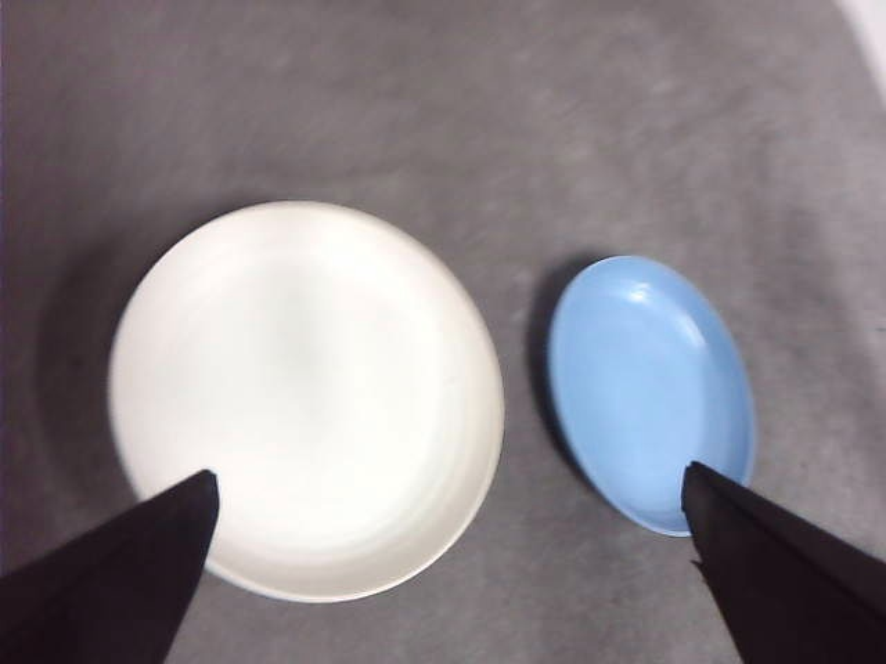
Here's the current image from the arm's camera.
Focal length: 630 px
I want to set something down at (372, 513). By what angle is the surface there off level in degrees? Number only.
8
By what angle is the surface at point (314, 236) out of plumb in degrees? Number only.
37
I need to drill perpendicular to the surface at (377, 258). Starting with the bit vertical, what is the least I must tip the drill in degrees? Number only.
51
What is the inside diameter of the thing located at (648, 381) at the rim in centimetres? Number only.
18.8
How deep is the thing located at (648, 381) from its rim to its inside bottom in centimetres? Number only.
2.0
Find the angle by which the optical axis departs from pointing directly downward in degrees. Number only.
35
